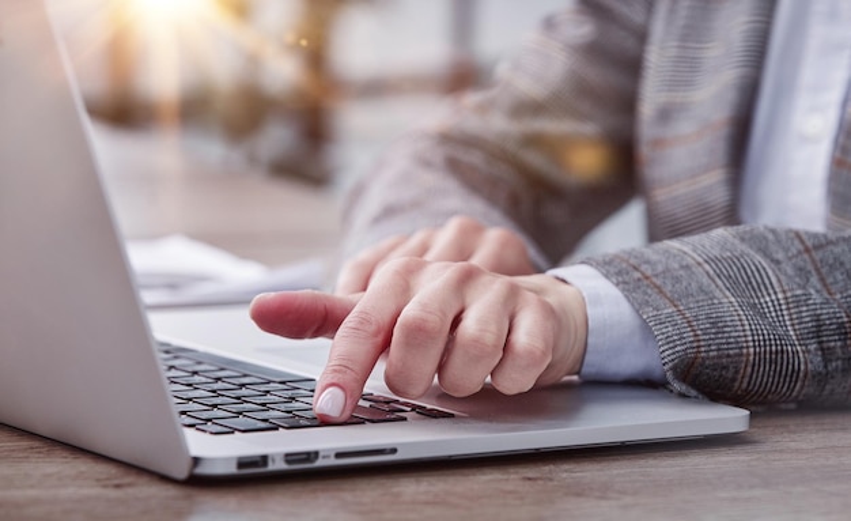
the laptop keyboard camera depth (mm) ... 786
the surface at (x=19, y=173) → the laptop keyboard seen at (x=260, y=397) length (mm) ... 158
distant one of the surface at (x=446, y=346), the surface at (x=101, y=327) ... surface at (x=446, y=346)
